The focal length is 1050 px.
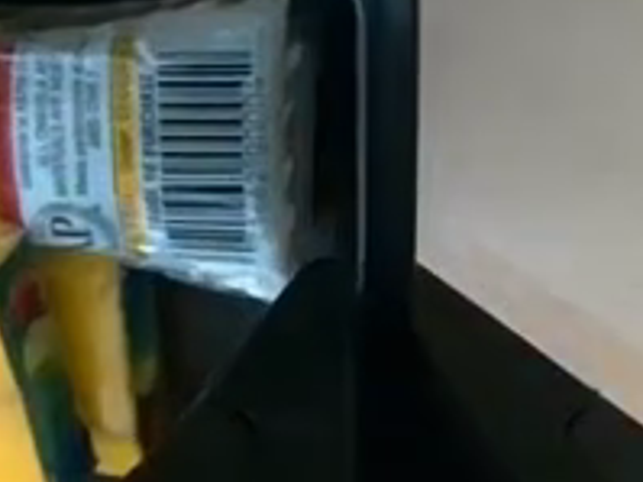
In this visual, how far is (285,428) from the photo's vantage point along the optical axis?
0.235ft

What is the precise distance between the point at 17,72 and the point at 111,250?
0.022 m

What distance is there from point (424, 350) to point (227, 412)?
2.0 cm

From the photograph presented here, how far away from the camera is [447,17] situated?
13.9 cm

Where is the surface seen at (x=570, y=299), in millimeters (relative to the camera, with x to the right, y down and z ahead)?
(40, 9, 173)

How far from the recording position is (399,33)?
0.083 m

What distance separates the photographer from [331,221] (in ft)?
0.374

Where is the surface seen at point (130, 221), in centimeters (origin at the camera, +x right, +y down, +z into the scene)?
(-2.0, -0.2, 11.1)

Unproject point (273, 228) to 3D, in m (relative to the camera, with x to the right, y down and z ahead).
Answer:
(-0.005, -0.001, 0.108)

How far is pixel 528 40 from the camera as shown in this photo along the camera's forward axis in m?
0.139

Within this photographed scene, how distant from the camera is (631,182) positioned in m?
0.154

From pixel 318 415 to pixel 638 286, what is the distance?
107 millimetres

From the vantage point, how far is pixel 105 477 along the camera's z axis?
0.433 ft

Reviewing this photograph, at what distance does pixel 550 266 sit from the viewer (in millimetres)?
168

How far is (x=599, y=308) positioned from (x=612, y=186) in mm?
26

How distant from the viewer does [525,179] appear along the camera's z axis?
156 mm
